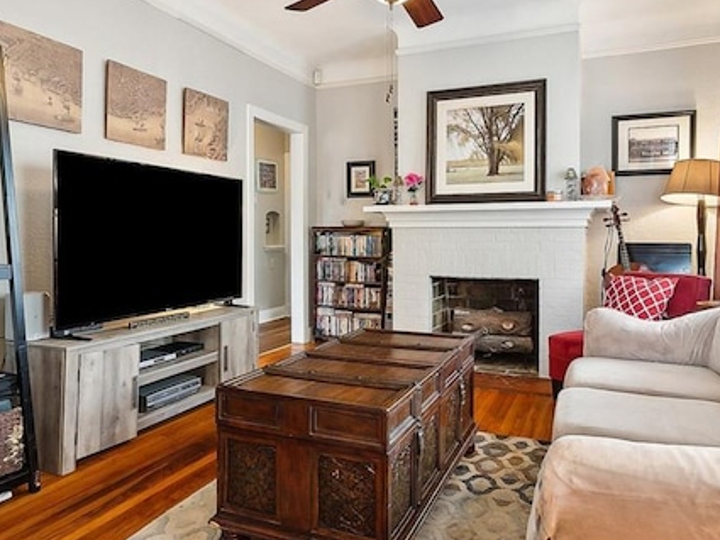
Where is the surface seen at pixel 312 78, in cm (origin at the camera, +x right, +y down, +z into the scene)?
(-48, -198, 534)

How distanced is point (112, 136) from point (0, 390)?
5.47ft

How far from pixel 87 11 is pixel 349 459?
2944 millimetres

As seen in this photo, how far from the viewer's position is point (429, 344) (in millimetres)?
2452

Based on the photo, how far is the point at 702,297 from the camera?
320cm

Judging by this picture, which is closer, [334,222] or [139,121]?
[139,121]

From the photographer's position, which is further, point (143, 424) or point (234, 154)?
point (234, 154)

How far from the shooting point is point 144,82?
11.2ft

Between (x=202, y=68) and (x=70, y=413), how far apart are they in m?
2.62

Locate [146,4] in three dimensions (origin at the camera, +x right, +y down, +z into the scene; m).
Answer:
(-1.40, -1.75, 3.41)

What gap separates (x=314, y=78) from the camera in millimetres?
5352

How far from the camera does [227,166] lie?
13.9 feet

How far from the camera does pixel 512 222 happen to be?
13.5ft

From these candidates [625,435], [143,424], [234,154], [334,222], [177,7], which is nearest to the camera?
[625,435]

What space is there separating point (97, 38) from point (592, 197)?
11.8ft

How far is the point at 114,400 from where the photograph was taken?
2.68 m

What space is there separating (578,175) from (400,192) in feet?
4.76

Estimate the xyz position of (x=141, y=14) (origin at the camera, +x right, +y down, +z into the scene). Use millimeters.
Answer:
(-1418, -1666, 3376)

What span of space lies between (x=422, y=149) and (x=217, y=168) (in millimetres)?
1704

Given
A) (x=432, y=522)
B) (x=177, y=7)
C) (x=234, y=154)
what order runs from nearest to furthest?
(x=432, y=522)
(x=177, y=7)
(x=234, y=154)

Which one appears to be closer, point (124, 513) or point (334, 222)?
point (124, 513)

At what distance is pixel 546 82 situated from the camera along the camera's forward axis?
3.98m

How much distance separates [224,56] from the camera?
13.6 feet
